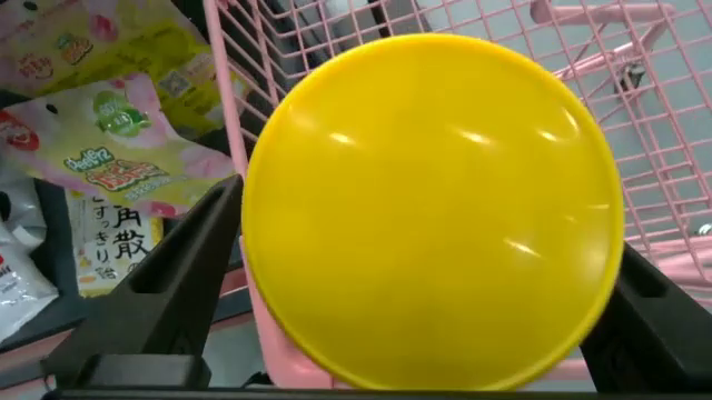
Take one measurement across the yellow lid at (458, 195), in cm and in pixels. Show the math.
Physical span ~ 6.7 cm
Endpoints: (243, 195), (621, 195)
Apparent span = 621 - 243 = 378 px
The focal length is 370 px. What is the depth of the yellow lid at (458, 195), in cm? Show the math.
Depth = focal length * physical span / apparent span = 370 * 6.7 / 378 = 6.6 cm
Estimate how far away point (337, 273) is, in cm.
6.6
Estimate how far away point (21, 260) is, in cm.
46.4
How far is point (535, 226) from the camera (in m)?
0.064
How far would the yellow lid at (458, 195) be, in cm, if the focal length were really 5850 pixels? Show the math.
Depth = focal length * physical span / apparent span = 5850 * 6.7 / 378 = 103.7 cm
